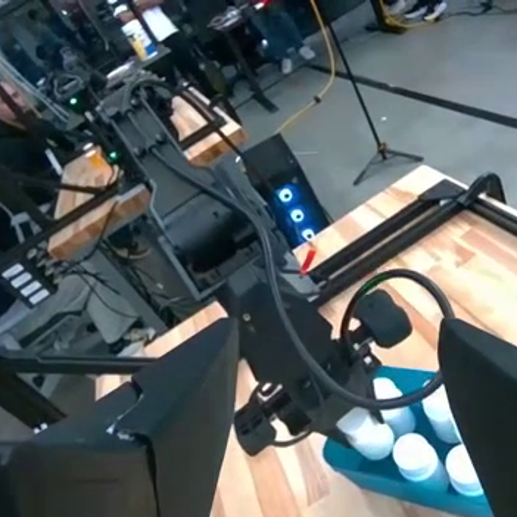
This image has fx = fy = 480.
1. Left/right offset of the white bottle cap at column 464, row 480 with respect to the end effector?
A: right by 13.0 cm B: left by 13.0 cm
A
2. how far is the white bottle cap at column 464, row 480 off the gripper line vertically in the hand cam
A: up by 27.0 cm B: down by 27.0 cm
B
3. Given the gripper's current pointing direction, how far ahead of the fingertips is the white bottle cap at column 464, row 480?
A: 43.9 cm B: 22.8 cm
B
